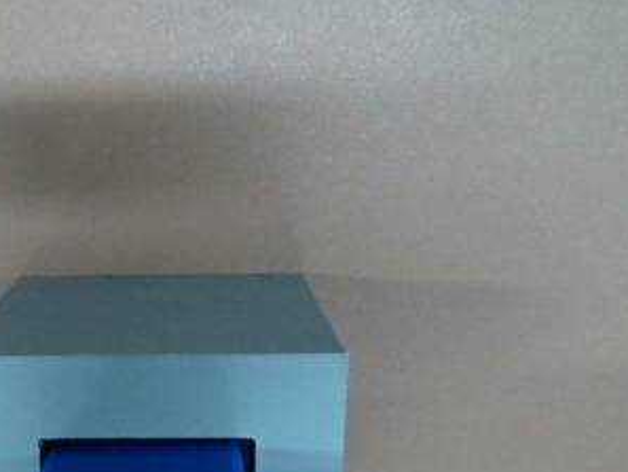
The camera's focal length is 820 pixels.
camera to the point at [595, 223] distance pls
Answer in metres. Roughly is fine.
0.27 m

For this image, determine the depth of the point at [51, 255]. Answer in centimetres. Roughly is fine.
25 cm

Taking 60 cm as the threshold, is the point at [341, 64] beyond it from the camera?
Nope

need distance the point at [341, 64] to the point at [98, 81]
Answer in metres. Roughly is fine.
0.07 m

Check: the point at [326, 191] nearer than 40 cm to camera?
Yep

